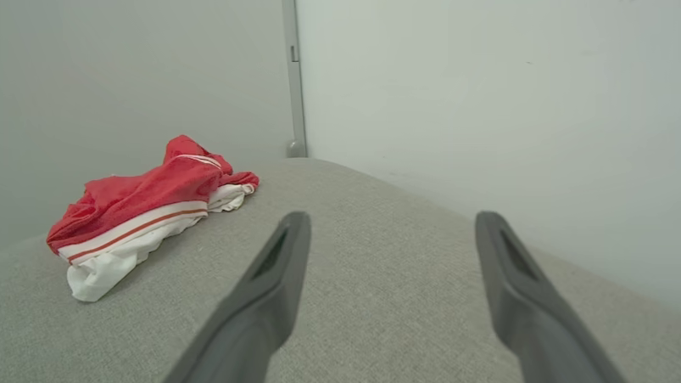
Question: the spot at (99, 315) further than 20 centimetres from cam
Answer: yes

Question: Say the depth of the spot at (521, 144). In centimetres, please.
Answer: It's roughly 58.9 centimetres from the lens.

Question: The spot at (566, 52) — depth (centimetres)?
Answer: About 50.8 centimetres.

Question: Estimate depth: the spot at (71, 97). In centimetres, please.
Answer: Somewhere near 71.8 centimetres.

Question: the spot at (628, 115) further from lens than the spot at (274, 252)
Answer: yes

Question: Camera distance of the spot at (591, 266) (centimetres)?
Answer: 54.6 centimetres.

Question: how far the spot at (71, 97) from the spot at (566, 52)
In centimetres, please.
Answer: About 76.2 centimetres, straight-line.

